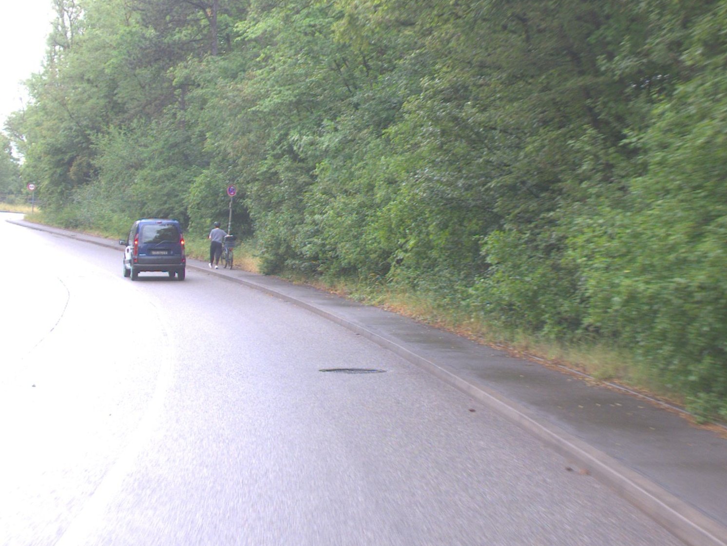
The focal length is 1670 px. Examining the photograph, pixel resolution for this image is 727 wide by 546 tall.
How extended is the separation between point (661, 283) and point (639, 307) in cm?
57

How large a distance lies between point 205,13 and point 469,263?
117 ft

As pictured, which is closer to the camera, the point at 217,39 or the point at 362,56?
the point at 362,56

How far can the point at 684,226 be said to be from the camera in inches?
561

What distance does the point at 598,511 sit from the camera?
32.5ft

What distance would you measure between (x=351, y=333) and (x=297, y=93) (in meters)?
18.6

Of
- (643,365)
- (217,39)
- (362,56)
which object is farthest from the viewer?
(217,39)

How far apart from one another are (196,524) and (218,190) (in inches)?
2115

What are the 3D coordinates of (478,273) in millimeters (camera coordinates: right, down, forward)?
(2020, -2, 29394)

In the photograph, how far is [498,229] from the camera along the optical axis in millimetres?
27374

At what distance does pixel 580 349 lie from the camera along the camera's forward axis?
20.6m

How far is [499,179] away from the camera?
86.4ft

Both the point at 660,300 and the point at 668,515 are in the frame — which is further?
the point at 660,300

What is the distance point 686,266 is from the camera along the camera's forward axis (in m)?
13.6

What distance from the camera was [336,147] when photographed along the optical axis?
39.5 m

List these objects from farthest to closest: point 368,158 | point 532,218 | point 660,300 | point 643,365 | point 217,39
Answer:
point 217,39 > point 368,158 > point 532,218 > point 643,365 > point 660,300

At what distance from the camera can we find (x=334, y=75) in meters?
48.9

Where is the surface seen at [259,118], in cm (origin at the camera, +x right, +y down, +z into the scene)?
(-311, -460, 5010)

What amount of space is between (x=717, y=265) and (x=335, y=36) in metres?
31.3

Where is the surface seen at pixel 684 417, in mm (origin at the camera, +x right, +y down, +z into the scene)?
(2750, 1230, 14282)

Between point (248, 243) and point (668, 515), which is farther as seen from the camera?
point (248, 243)

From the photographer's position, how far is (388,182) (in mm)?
35506

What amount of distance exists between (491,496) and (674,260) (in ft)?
13.1
